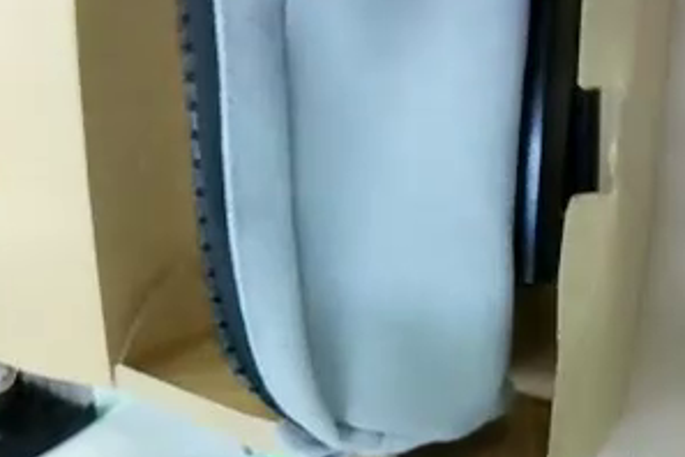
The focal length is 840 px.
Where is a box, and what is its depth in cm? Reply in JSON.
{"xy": [610, 181], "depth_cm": 20.6}
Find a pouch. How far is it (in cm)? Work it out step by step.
Location: (367, 107)
Opposite edges: (191, 91), (520, 113)
Apparent size = √((520 − 191)² + (113 − 91)²) = 330 px
True size ≈ 9.0 cm
Distance from the camera = focal length × true size ÷ apparent size = 840 × 9.0 ÷ 330 = 22.9 cm
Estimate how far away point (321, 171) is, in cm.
23.2
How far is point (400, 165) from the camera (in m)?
0.23
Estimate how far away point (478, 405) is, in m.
0.25
